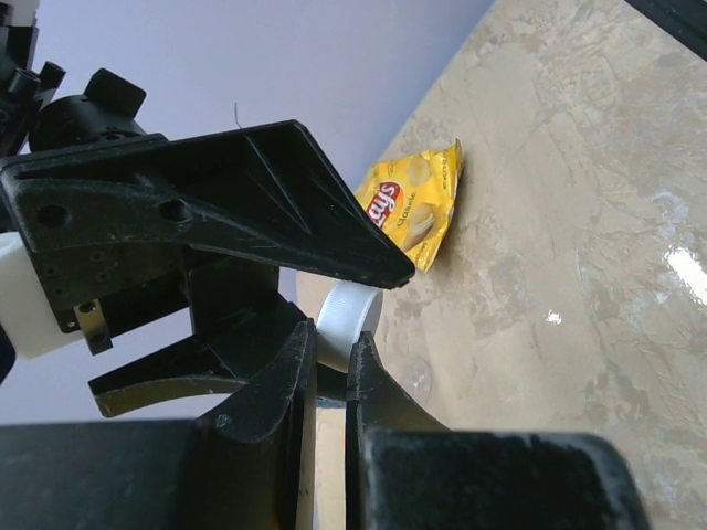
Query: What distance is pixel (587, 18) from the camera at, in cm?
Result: 43.3 cm.
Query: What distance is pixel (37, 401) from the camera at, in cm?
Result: 57.6 cm.
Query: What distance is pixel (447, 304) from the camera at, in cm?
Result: 51.6 cm.
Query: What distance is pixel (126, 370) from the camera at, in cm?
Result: 18.8 cm.
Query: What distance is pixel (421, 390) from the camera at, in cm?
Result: 52.5 cm.
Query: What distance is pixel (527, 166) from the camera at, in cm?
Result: 45.9 cm.
